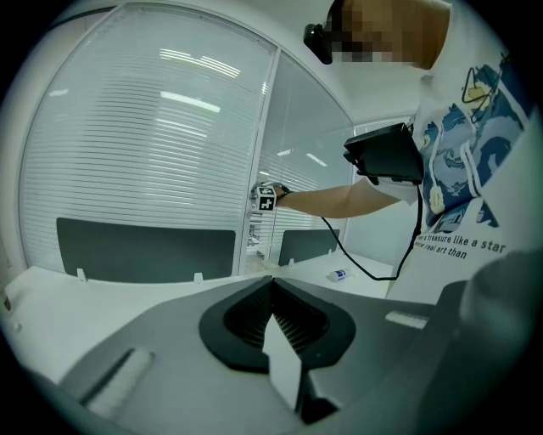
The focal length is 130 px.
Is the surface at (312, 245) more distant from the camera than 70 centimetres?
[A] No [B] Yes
[B]
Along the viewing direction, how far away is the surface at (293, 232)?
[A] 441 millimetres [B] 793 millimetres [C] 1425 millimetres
[B]
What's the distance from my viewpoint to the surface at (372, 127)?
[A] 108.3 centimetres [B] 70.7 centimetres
[A]
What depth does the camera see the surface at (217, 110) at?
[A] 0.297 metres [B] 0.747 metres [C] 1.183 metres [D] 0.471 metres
[D]
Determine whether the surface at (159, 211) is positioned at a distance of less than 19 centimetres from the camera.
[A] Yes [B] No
[B]
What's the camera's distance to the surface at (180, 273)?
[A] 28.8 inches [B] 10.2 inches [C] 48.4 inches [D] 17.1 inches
[D]
